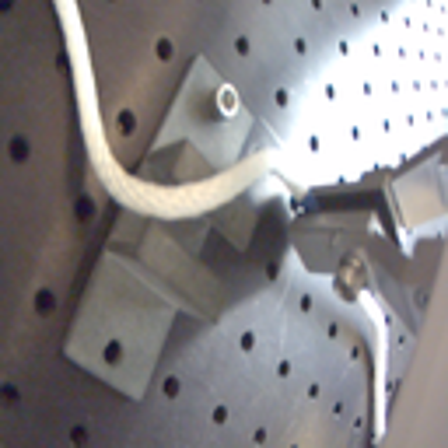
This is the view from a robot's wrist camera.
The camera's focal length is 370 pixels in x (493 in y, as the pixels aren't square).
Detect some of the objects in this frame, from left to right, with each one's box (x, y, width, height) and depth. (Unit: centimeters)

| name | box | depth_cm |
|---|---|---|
| white cable | [52, 0, 256, 220] | 8.9 |
| gray metal bracket | [63, 56, 196, 343] | 9.8 |
| metal bolt | [214, 84, 28, 35] | 12.7 |
| white cable | [357, 290, 31, 154] | 19.8 |

